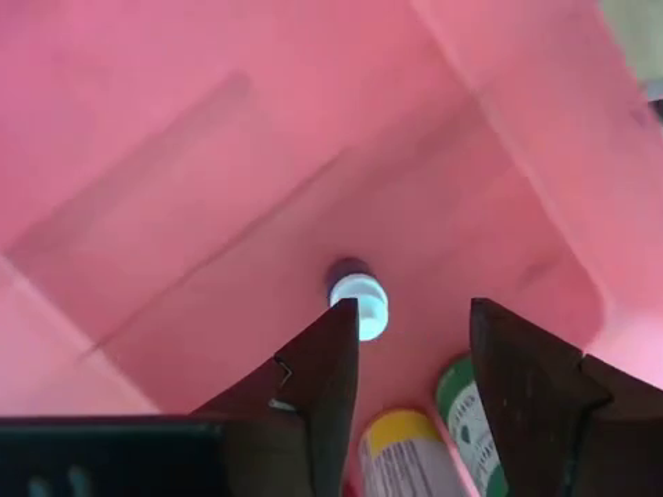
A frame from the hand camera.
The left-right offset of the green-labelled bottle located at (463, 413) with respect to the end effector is 1.8 centimeters right.
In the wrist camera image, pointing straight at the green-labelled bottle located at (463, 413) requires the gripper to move down.
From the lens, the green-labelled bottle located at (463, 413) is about 15.3 centimeters away.
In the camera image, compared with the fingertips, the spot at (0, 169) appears higher.
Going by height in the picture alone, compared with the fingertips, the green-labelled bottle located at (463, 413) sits lower.
